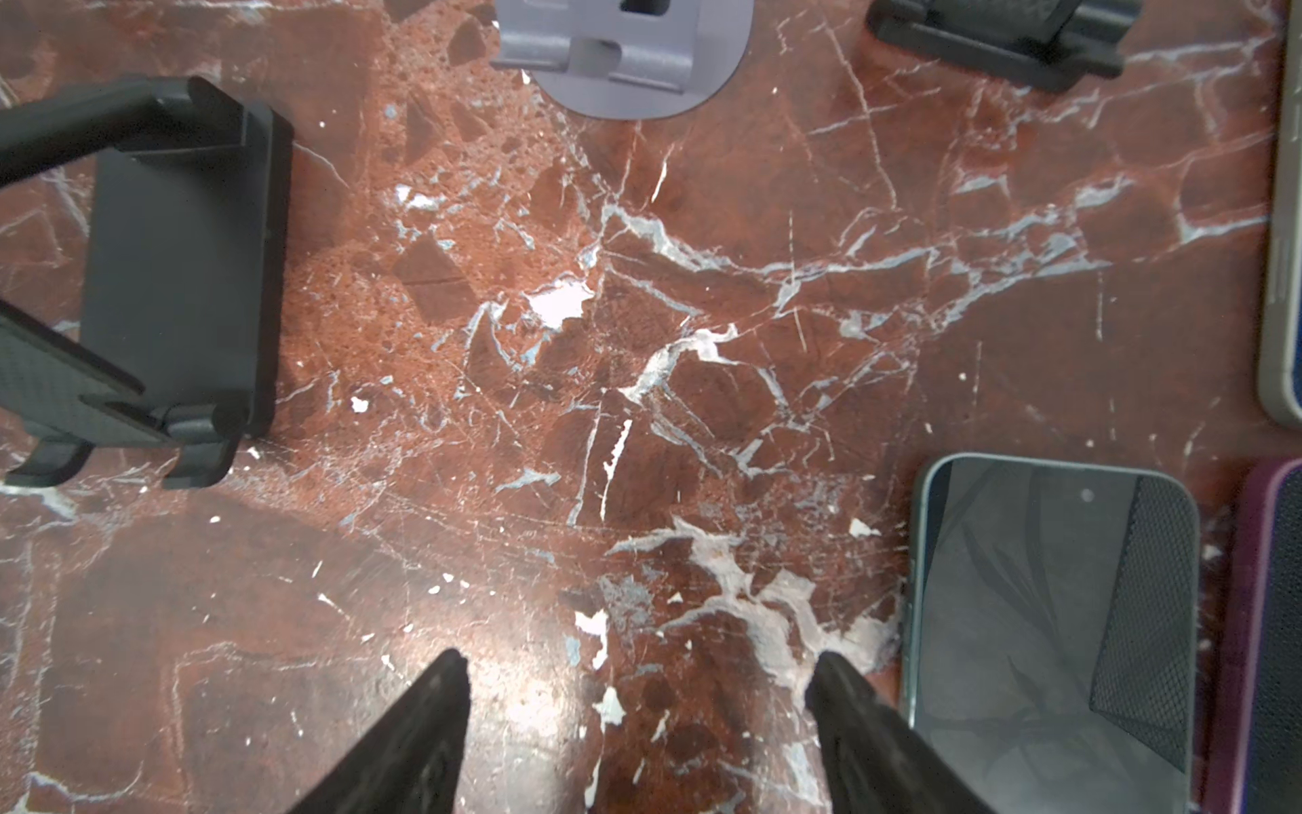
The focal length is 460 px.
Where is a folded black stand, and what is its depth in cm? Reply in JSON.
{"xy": [175, 268], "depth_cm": 16.4}
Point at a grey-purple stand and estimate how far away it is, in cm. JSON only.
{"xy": [620, 55], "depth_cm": 13.4}
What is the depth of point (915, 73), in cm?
15.3
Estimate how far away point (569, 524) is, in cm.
15.1
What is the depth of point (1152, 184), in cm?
14.3
